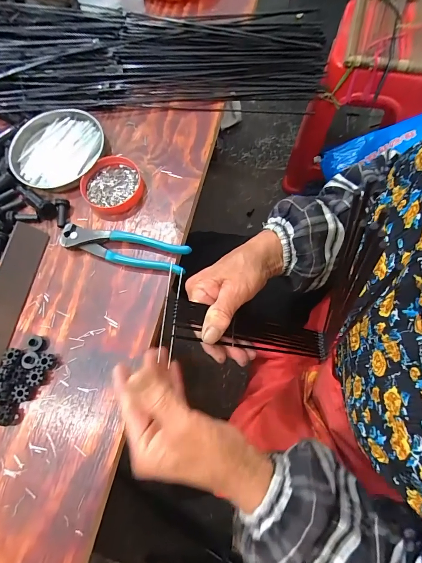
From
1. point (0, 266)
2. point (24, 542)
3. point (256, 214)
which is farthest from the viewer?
point (256, 214)

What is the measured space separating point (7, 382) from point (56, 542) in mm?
170

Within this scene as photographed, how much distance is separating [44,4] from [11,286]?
1.550ft

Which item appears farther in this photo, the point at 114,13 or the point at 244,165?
the point at 244,165

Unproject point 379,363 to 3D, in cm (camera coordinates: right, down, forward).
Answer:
(13.7, 6.7, 23.7)

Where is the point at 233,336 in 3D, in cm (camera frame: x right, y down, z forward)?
(2.5, 6.0, 32.0)

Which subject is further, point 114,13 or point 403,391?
point 114,13

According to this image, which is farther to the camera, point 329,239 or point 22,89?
point 22,89

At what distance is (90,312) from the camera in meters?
0.370

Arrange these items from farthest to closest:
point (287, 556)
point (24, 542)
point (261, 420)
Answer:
point (261, 420), point (24, 542), point (287, 556)

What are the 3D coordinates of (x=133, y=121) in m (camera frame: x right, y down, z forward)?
(-0.115, -0.236, 0.480)

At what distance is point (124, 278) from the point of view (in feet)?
1.257

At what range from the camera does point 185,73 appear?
49.1 centimetres

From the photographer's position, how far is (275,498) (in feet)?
0.745

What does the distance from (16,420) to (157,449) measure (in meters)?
0.201

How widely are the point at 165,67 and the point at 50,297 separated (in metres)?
0.384

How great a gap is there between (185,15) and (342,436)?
0.669 metres

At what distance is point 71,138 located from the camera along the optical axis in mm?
490

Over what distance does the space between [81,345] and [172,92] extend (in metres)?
0.392

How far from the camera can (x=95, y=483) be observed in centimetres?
30.3

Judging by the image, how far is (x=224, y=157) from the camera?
1.402 meters

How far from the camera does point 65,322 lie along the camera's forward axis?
370mm

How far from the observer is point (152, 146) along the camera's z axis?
0.456m
